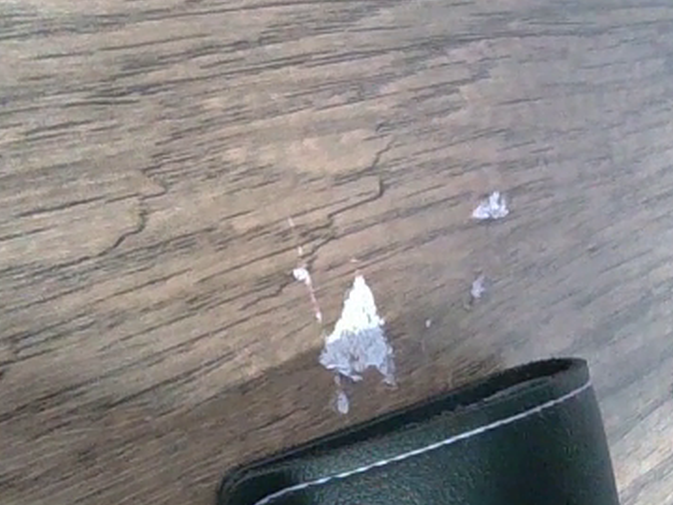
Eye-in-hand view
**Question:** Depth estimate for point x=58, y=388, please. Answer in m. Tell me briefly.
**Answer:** Point x=58, y=388 lies at roughly 0.092 m from the camera.

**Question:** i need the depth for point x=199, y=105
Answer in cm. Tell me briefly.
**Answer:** The depth of point x=199, y=105 is 11.0 cm.

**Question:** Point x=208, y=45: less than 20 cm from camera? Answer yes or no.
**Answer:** yes

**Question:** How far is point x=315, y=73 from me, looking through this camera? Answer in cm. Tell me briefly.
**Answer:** The range from the camera to point x=315, y=73 is 12.4 cm.

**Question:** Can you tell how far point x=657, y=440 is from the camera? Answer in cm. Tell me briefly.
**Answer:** From where the picture was taken, point x=657, y=440 is about 17.3 cm away.

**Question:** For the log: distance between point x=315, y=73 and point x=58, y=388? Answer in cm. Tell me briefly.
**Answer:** Point x=315, y=73 and point x=58, y=388 sit about 6.5 cm from each other.

